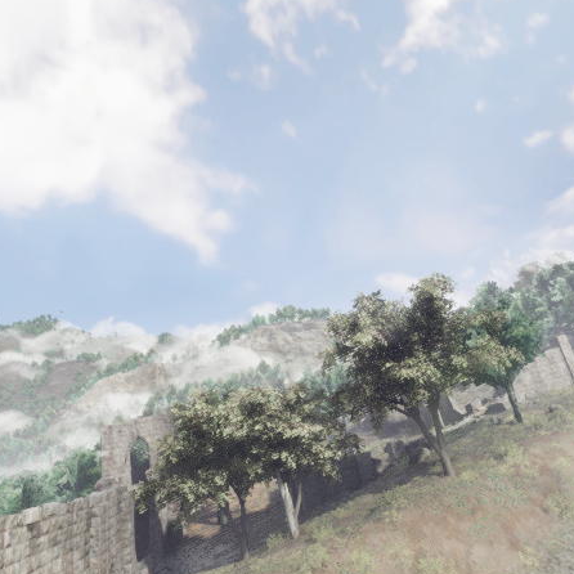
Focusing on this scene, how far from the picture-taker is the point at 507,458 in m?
23.9

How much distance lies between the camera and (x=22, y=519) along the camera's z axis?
12576mm

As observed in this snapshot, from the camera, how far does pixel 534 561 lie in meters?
17.2

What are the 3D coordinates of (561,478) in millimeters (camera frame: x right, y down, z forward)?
(15190, 10570, 21696)

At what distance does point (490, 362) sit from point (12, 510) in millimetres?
37124

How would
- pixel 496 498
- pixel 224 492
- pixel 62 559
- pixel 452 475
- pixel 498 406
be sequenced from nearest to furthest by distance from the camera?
pixel 62 559
pixel 496 498
pixel 452 475
pixel 224 492
pixel 498 406

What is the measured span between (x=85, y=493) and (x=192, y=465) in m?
24.4

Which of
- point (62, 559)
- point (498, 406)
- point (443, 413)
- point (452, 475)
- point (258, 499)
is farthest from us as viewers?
point (443, 413)

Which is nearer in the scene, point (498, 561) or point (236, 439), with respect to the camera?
point (498, 561)

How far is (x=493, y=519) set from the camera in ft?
65.2

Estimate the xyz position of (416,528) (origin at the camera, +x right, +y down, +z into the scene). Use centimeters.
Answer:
(628, 1154, 1956)

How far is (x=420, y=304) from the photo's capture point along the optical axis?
23573 millimetres

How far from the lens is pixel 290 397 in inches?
1040

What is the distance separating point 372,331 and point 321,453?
8.16 m

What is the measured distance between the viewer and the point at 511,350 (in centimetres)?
2476

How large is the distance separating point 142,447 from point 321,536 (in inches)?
1607

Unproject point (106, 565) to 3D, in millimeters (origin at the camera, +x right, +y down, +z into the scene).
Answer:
(-7282, 11503, 18180)

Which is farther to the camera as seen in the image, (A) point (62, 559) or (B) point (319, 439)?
(B) point (319, 439)

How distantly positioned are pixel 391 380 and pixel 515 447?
8.14 metres

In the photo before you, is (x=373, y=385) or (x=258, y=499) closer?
(x=373, y=385)

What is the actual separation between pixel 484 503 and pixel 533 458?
4.98 metres

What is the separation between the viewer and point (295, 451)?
79.4ft

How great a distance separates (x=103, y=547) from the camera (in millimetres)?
18062
